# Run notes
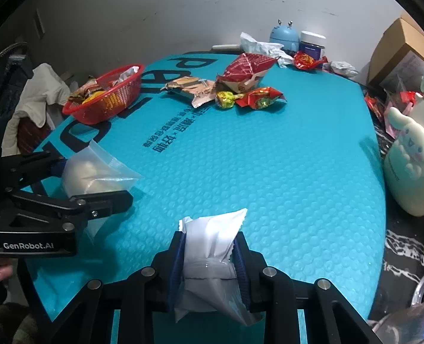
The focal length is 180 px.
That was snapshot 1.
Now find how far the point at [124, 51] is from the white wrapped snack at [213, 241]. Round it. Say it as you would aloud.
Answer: one hundred three centimetres
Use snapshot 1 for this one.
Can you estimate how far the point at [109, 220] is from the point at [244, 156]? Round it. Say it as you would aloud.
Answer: fifteen centimetres
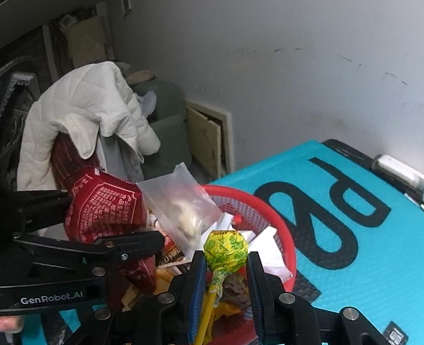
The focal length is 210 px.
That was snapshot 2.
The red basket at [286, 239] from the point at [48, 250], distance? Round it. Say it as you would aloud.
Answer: eighteen centimetres
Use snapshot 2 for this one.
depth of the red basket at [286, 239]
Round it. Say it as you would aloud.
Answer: seventeen centimetres
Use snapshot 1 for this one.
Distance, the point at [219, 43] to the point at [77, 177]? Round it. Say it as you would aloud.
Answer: sixty-two centimetres
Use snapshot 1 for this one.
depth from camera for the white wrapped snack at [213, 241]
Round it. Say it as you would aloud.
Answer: nine centimetres
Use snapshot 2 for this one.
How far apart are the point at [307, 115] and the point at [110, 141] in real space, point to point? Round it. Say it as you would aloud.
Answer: fifty-six centimetres
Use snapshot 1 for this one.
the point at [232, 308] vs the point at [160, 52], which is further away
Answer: the point at [160, 52]
